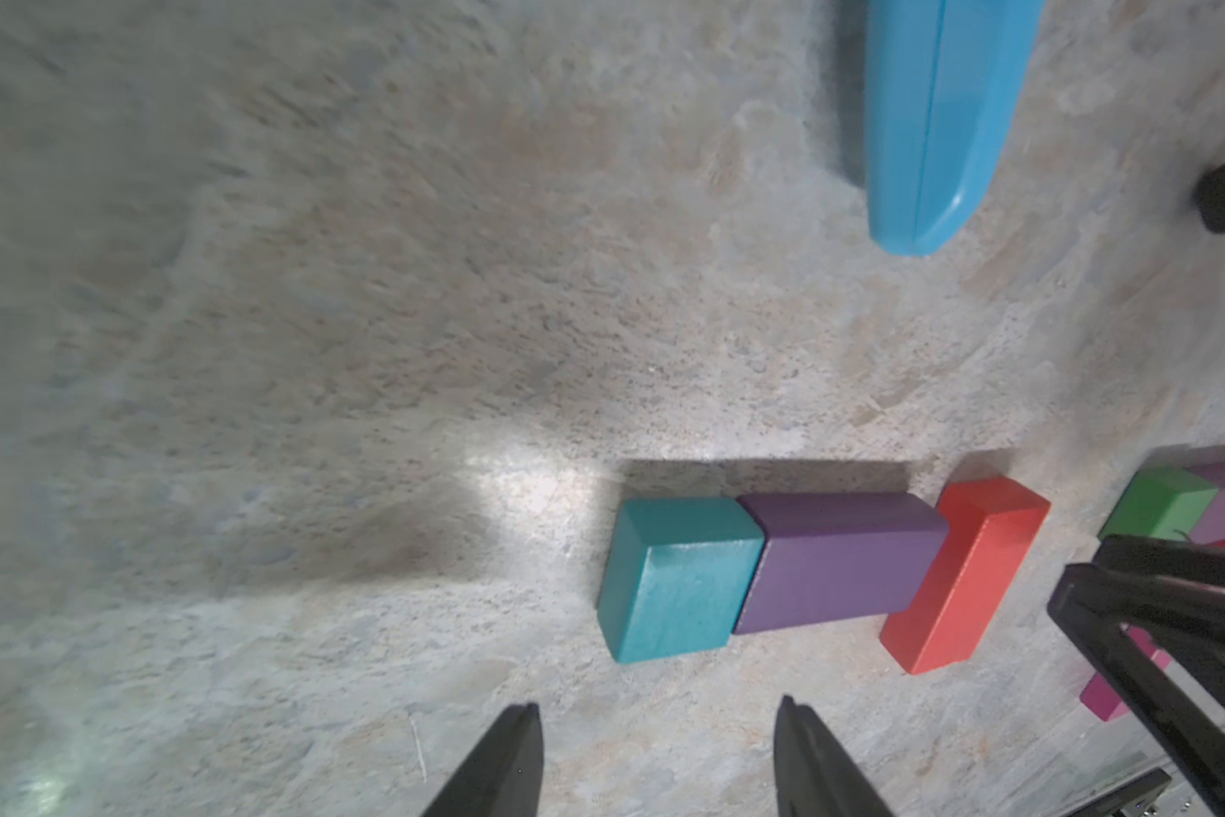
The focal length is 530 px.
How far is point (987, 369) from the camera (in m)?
0.14
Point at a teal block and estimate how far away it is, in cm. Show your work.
Pixel: (684, 552)
Edges: (607, 565), (744, 596)
Apparent size = √((744 - 607)² + (596 - 565)²) = 140 px
True size ≈ 3.0 cm
Depth = focal length · true size / apparent size = 530 · 3.0 / 140 = 11.4 cm
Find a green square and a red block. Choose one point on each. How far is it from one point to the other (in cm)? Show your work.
Green square: at (1165, 500), depth ≈ 19.2 cm
Red block: at (995, 513), depth ≈ 14.4 cm
Gap across the image ≈ 9.2 cm
Depth gap = 19.2 - 14.4 = 4.8 cm
Total distance = √(gap across the image² + depth gap²) = √(9.2² + 4.8²) = 10.4 cm
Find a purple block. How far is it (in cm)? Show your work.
Pixel: (853, 546)
Edges: (840, 493), (841, 618)
Apparent size = √((841 - 840)² + (618 - 493)²) = 125 px
True size ≈ 3.1 cm
Depth = focal length · true size / apparent size = 530 · 3.1 / 125 = 13.1 cm
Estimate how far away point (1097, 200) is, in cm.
12.7
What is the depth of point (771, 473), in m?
0.12
